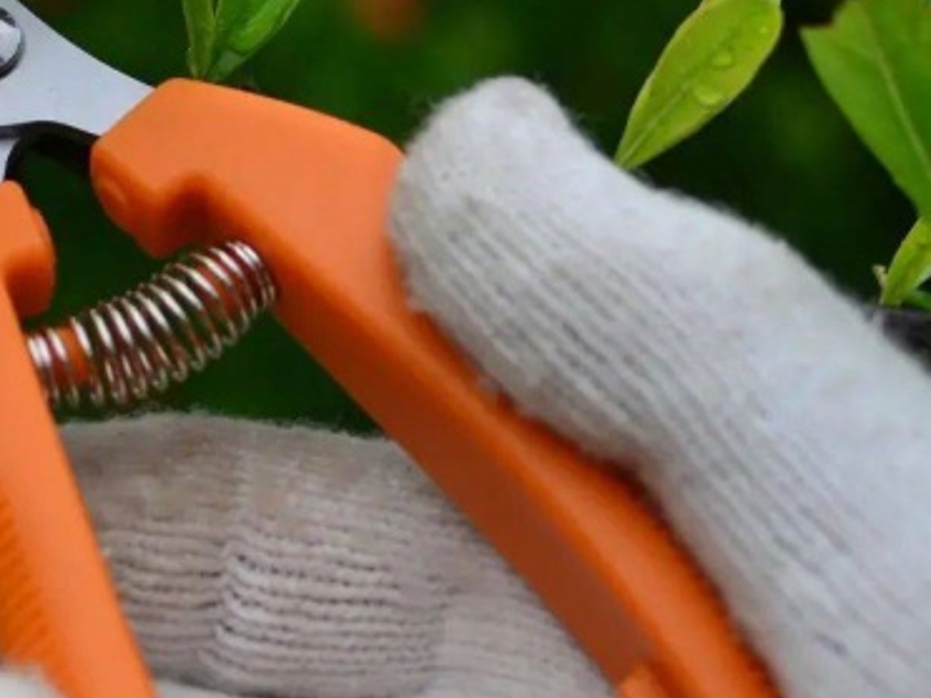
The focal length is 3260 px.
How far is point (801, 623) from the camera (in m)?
0.311
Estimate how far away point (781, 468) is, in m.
0.315
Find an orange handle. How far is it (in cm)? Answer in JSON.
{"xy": [23, 508], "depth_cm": 32.2}
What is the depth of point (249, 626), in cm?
34.6
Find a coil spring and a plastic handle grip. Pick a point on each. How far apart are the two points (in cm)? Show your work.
Coil spring: pixel (154, 330), depth ≈ 33.6 cm
Plastic handle grip: pixel (485, 465), depth ≈ 33.2 cm
Offset in the image plane ≈ 3.6 cm
Depth offset = 33.6 - 33.2 = 0.4 cm
Distance = sqrt(offset in the image plane^2 + depth offset^2) = sqrt(3.6^2 + 0.4^2) = 3.6 cm
